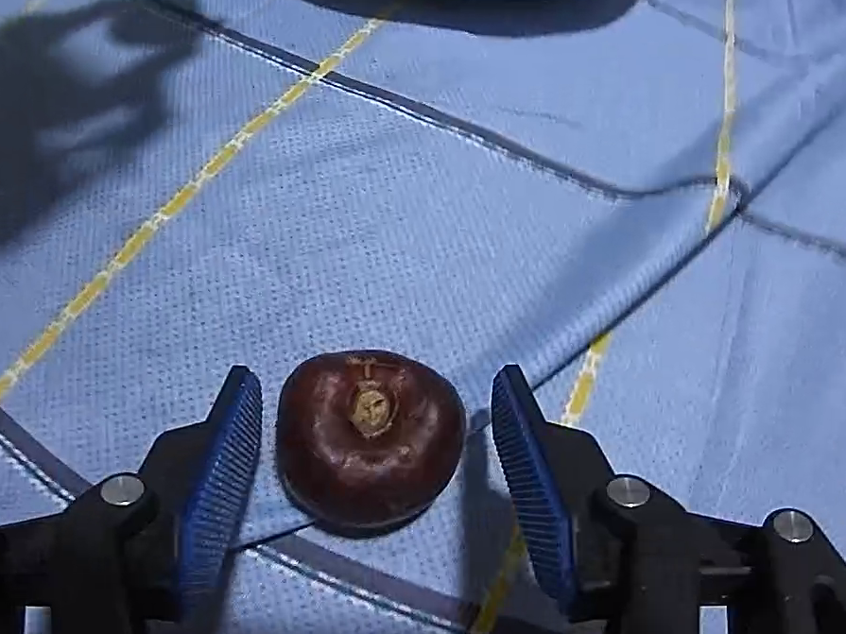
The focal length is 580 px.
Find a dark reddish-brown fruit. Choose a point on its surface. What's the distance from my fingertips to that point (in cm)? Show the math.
Where the fingertips would meet: at (384, 393), depth: about 12.9 cm
Dark reddish-brown fruit: at (369, 454), depth: about 10.9 cm
Ahead = object depth - fingertip depth = 10.9 - 12.9 = -2.0 cm
Right of the fingertips: about -0.3 cm
Down from the fingertips: about 0.7 cm
Distance = sqrt(ahead^2 + right^2 + down^2) = sqrt((-2.0)^2 + (-0.3)^2 + 0.7^2) = 2.1 cm
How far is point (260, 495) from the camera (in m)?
0.124
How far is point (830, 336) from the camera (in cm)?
15.9
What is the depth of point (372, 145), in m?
0.195
